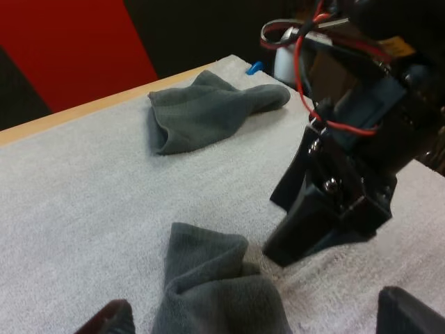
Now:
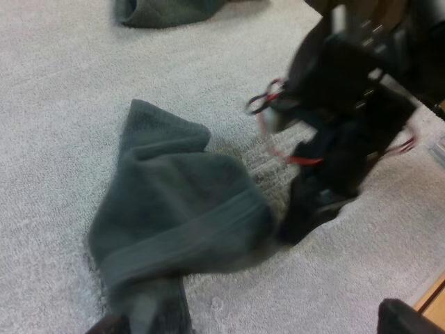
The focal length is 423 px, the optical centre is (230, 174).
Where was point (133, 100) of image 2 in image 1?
[173, 223]
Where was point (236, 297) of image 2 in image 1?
out of view
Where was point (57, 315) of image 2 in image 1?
out of view
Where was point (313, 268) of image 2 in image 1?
out of view
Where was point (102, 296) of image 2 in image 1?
out of view
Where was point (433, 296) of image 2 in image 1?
out of view
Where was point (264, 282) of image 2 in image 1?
out of view
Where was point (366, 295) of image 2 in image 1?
out of view
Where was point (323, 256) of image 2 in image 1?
out of view
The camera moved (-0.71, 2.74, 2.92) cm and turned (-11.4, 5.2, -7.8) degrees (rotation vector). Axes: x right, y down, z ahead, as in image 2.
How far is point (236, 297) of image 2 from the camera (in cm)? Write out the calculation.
In image 1: out of view, so can't triangulate
Estimated depth ≈ 38.7 cm
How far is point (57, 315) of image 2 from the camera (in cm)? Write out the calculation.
In image 1: out of view, so can't triangulate
Estimated depth ≈ 34.4 cm
